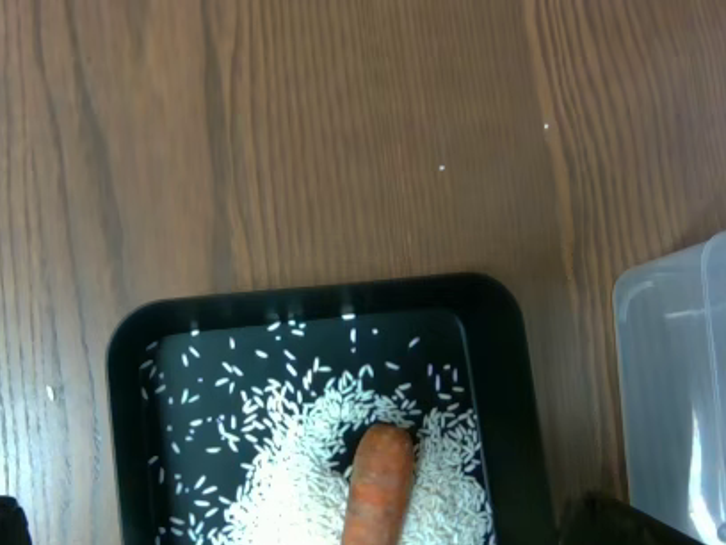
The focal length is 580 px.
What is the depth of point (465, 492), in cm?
29.3
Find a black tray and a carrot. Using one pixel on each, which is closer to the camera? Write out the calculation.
Black tray: pixel (463, 305), depth ≈ 29.6 cm
Carrot: pixel (385, 453), depth ≈ 26.5 cm
Compare the depths: 26.5 < 29.6
Closer: carrot
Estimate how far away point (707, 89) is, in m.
0.359
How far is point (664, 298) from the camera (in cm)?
28.9
